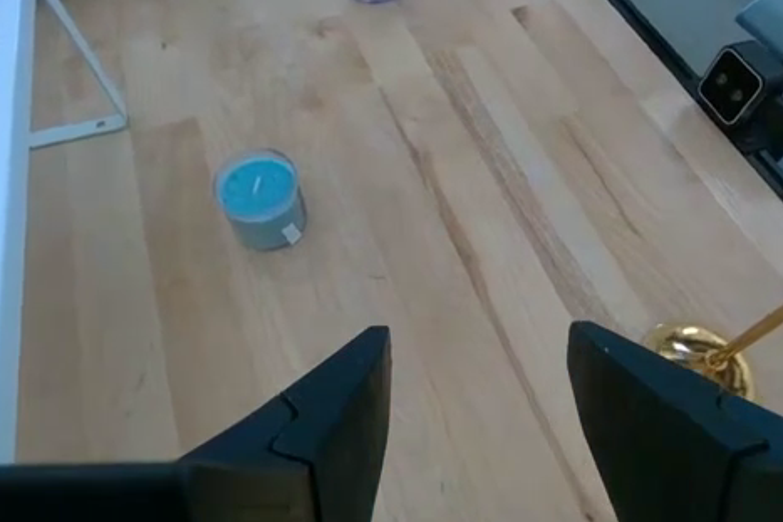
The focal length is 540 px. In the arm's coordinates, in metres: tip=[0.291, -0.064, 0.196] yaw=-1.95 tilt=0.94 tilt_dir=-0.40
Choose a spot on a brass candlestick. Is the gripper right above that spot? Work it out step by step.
Brass candlestick: pixel (686, 343)
Spot straight below the gripper: (438, 506)
Error right in the picture ≈ 0.147 m
Error up in the picture ≈ 0.085 m
Picture right, in the arm's axes = (cos(yaw), sin(yaw)) = (cos(-1.95), sin(-1.95)) = (-0.370, -0.929)
Picture up, in the arm's axes = (-sin(yaw), cos(yaw)) = (0.929, -0.370)
Move = error right × picture right + error up × picture up = 0.147 × (-0.370, -0.929) + 0.085 × (0.929, -0.370) = (0.025, -0.168) m
Target = tip + move = (0.291, -0.064) + (0.025, -0.168) = (0.316, -0.232) m
Distance to move = √(0.025² + (-0.168)²) = 0.170 m
Lined up (within 0.02 m)? 0.170 ≥ 0.02, so no
